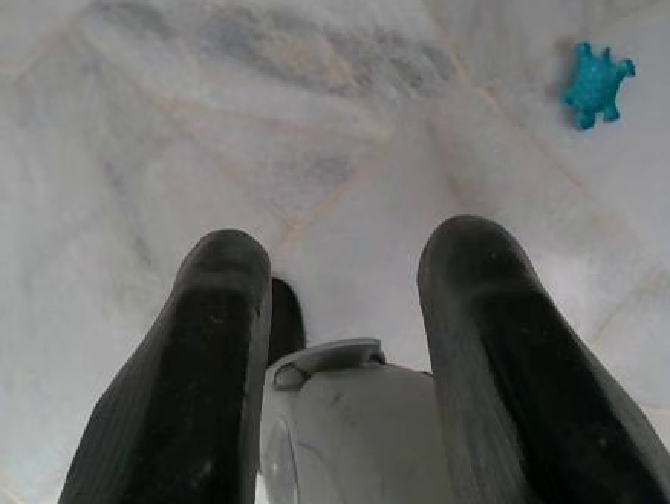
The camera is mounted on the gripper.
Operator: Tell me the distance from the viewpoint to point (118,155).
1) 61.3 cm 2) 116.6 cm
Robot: 1
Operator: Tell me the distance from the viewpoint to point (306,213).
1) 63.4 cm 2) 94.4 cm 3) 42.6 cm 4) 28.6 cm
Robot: 1
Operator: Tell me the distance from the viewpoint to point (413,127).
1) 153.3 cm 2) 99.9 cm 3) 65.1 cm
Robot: 3
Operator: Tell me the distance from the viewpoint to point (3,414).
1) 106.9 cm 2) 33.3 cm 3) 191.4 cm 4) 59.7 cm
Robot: 4
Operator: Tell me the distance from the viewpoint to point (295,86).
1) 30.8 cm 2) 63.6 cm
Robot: 2
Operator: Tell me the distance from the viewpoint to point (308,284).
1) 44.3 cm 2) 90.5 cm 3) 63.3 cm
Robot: 3
